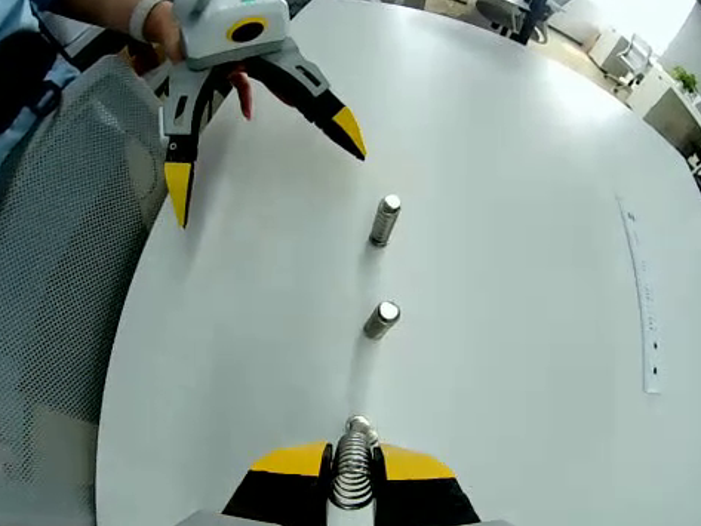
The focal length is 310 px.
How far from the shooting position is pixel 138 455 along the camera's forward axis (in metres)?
0.18

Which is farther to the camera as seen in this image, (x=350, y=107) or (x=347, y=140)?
(x=350, y=107)

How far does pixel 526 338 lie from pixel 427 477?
225 mm

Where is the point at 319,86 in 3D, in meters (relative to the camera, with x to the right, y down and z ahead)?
(-0.025, -0.151, 0.236)

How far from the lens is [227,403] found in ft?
0.68

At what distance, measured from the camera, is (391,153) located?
32.0 centimetres

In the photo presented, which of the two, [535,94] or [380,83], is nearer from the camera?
[380,83]

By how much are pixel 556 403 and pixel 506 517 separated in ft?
0.38

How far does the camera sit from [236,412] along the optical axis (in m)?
0.21

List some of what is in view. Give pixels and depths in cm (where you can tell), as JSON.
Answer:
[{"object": "mesh chair", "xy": [34, 288]}, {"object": "spring", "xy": [354, 461], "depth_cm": 9.3}, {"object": "white power strip", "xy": [642, 295]}]

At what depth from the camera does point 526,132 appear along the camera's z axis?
37.3cm

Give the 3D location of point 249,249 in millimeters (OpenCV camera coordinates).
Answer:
(-86, -12, 260)

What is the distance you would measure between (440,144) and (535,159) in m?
0.14

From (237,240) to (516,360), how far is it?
0.27 m

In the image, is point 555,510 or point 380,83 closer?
point 555,510

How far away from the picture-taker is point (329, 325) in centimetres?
24.0

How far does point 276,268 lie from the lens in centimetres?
25.5

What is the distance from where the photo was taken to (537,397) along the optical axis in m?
0.23
